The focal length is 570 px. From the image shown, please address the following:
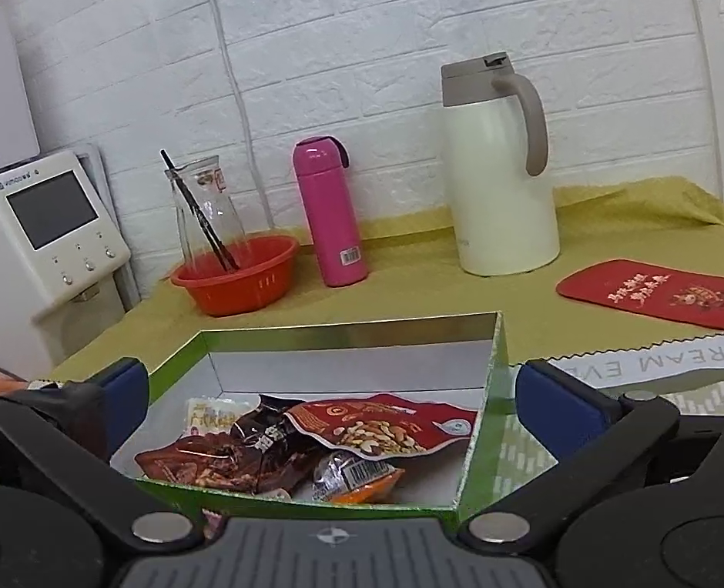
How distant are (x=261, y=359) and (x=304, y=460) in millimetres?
140

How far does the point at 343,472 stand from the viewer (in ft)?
1.088

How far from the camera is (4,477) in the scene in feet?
0.237

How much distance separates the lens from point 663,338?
0.449 m

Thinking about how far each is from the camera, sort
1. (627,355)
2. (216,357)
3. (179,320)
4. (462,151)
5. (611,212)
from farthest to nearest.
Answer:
(179,320), (611,212), (462,151), (216,357), (627,355)

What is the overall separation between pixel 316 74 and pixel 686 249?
0.547 metres

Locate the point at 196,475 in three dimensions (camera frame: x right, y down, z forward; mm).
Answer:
(-115, 131, 383)

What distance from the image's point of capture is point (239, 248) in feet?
2.544

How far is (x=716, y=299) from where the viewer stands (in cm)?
47.1

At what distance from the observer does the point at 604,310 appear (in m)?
0.531

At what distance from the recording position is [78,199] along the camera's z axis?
2.865 ft

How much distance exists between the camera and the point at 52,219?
2.654 ft

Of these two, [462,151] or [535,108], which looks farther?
[462,151]

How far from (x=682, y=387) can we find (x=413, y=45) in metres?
0.555

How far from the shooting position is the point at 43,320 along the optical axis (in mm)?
805

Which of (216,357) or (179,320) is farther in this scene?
(179,320)

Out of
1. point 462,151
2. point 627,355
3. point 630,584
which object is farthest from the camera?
point 462,151

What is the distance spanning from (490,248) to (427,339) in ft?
0.865

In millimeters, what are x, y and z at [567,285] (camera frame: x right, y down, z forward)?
(226, -6, 607)

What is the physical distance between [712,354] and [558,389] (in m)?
0.372

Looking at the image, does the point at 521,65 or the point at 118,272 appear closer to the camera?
the point at 521,65

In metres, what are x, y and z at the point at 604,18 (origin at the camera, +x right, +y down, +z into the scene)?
(0.322, -0.348, 0.637)
